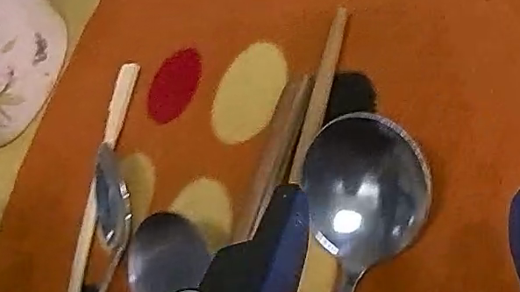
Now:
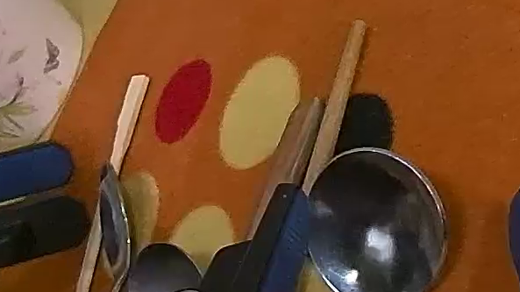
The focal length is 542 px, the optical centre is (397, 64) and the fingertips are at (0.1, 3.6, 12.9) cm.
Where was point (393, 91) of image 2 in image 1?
[375, 69]
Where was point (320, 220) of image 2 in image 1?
[314, 187]
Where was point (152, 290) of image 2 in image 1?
[153, 254]
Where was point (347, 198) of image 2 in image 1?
[338, 158]
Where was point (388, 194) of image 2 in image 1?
[375, 152]
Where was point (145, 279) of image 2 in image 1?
[145, 245]
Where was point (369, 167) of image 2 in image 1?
[357, 128]
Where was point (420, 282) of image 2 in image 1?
[408, 232]
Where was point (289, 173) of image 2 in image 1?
[283, 143]
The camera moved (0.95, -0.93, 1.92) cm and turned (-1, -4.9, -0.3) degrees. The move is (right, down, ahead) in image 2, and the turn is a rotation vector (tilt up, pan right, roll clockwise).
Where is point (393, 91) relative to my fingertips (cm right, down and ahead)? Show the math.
Match in image 1: (375, 69)
Lens distortion: small
With the camera's turn undone = (375, 69) rotated by (1, 4.9, 0.3) degrees = (421, 60)
Parallax in y = 60 - 91 = -31 px
Pixels from centre = 60 - 64 = -4 px
Depth = (focal length * move down - pixels from centre * move ahead) / parallax = (542 * (-0.93) - (-4) * 1.92) / (-31) = (-504.06 - (-7.68)) / (-31) = -496.38 / (-31) = 16.0 cm
Right of the camera = (x - centre x) * depth / focal length = (393 - 397) * 16.0 / 542 = -0.1 cm
Down from the camera = (y - centre y) * depth / focal length = (91 - 64) * 16.0 / 542 = 0.8 cm
Offset = (right, down, depth) - fingertips = (-0.1, 0.8, 16.0) - (0.1, 3.6, 12.9) = (-0.2, -2.8, 3.1) cm
If I closed now, would that point be between the fingertips? no
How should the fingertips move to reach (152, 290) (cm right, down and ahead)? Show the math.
Match in image 1: (153, 254)
Lens distortion: too large to triangulate
Depth by eye ~ 13.9 cm
Right of the camera ~ -7.3 cm
Down from the camera ~ 6.7 cm
Offset = (right, down, depth) - fingertips = (-7.3, 6.7, 13.9) - (0.1, 3.6, 12.9) = (-7.4, 3.1, 1.0) cm
If I closed now, would that point be between the fingertips? no
